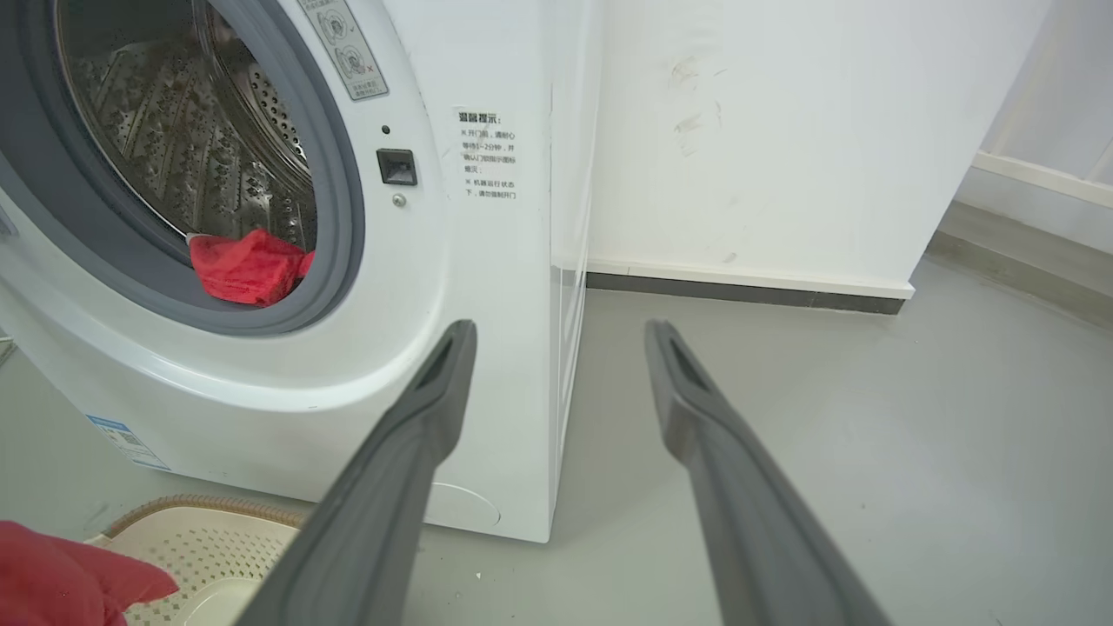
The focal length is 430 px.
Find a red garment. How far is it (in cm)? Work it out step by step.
Pixel: (249, 268)
Edge pixels: (249, 233), (257, 305)
Size in pixels = √((257 - 249)² + (305 - 233)²) = 72 px
Physical size ≈ 6.9 cm
Depth = focal length × physical size / size in pixels = 430 × 6.9 / 72 = 41.2 cm
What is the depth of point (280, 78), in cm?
24.5
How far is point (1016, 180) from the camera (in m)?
1.083
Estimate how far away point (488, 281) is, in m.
0.290
